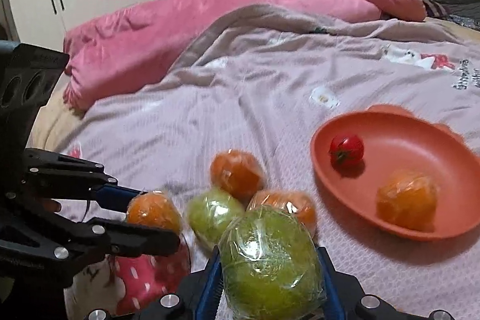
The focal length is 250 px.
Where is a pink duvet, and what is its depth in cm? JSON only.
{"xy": [123, 50], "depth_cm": 38.0}
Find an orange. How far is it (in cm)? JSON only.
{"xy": [407, 201], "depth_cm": 13.0}
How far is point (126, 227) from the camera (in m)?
0.119
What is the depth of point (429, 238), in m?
0.118
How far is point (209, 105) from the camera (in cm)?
30.6
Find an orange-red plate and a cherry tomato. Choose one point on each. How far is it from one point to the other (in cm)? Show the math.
Orange-red plate: pixel (398, 141), depth: about 20.7 cm
Cherry tomato: pixel (345, 150), depth: about 19.1 cm
Difference in the image plane: about 6.0 cm
Depth difference = 20.7 - 19.1 = 1.6 cm
Total distance = sqrt(difference in the image plane^2 + depth difference^2) = sqrt(6.0^2 + 1.6^2) = 6.2 cm
